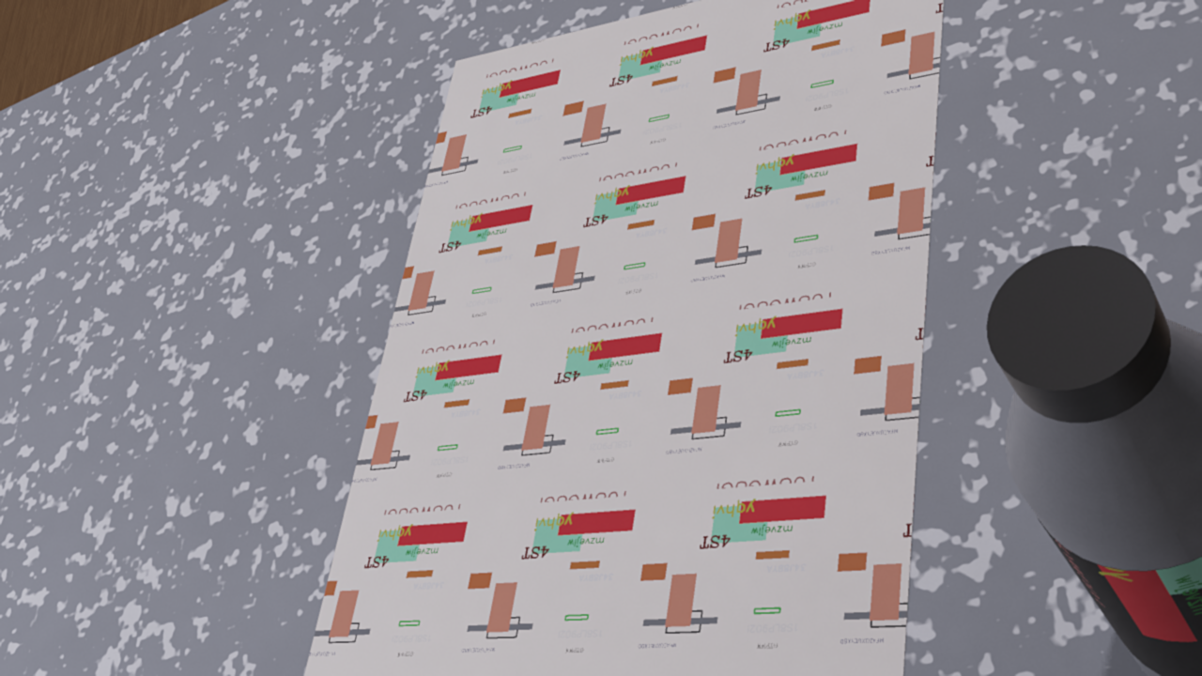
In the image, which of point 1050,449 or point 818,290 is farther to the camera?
point 818,290

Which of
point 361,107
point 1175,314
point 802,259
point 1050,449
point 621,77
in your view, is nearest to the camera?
point 1050,449

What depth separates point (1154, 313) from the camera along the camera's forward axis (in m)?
0.273

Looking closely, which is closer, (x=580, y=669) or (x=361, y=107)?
(x=580, y=669)

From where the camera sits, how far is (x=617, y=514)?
495 millimetres

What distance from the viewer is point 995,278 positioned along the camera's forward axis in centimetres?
47.0

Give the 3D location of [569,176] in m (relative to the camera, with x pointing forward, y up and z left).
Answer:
(0.583, 0.060, 0.012)

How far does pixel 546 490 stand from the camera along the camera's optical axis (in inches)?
20.25

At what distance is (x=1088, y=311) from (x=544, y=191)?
32.9cm

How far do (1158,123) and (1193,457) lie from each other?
20.6 cm

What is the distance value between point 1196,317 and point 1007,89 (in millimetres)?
108

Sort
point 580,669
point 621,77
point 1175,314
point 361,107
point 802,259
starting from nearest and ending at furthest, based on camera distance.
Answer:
point 1175,314
point 580,669
point 802,259
point 621,77
point 361,107

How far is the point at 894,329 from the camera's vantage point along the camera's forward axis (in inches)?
18.85

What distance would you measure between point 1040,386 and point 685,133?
303 millimetres

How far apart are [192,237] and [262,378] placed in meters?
0.102

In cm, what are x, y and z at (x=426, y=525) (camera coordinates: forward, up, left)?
(53.2, -6.4, 5.9)

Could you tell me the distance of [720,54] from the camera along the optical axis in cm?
57.5

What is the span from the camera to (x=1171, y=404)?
0.940 feet

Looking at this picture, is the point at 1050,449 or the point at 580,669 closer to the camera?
the point at 1050,449

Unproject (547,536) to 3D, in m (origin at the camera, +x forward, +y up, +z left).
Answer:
(0.504, -0.064, 0.017)

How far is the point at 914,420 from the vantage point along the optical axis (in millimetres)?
460

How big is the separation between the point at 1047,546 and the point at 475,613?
18.3 cm

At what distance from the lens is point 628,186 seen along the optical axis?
0.565m
